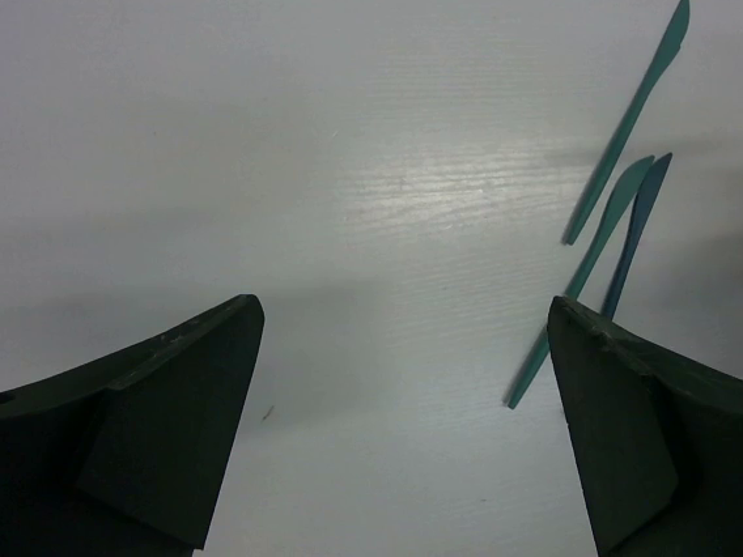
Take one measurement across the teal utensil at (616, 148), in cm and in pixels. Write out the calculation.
Real size: about 18.0 cm
Edges: (569, 243), (689, 6)
Size in pixels = sqrt((689 - 569)^2 + (243 - 6)^2) = 266 px
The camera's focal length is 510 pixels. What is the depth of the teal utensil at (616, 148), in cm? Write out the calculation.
Depth = focal length * real size / size in pixels = 510 * 18.0 / 266 = 34.5 cm
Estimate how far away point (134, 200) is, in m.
0.265
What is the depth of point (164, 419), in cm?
9.4
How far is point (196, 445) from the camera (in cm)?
10.7
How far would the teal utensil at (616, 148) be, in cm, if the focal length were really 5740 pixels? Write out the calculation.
Depth = focal length * real size / size in pixels = 5740 * 18.0 / 266 = 388.4 cm
